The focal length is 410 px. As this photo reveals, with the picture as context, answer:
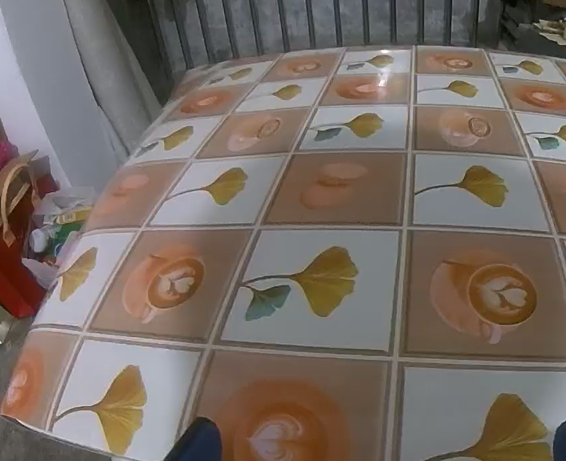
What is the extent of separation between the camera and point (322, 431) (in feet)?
0.539

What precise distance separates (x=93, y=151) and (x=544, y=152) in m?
1.309

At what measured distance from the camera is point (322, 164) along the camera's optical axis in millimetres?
326

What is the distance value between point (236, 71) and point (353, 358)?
49.0cm

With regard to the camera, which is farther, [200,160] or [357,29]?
[357,29]

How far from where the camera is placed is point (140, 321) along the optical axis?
241mm

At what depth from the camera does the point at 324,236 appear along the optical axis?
0.852 feet

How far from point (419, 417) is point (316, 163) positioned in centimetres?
21.8

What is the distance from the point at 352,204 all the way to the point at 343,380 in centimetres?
13.2

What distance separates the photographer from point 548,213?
235 mm

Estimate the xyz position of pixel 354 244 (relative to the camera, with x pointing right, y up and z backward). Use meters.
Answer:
(0.043, -0.009, -0.248)

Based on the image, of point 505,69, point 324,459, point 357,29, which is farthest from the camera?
point 357,29

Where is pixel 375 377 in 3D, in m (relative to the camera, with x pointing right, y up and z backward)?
(0.042, -0.067, -0.178)

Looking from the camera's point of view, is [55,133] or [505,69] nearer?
[505,69]

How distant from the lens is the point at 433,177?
28.5 centimetres

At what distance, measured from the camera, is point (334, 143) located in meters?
0.349

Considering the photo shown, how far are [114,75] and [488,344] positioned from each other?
148.9 centimetres

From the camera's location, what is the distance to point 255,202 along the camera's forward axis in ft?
1.002

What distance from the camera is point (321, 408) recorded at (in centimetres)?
17.3

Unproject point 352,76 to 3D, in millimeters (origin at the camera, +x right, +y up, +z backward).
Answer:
(74, 187, -470)

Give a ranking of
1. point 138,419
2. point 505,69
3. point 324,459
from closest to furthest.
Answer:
1. point 324,459
2. point 138,419
3. point 505,69

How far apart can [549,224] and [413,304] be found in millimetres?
114

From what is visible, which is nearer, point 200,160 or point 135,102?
point 200,160
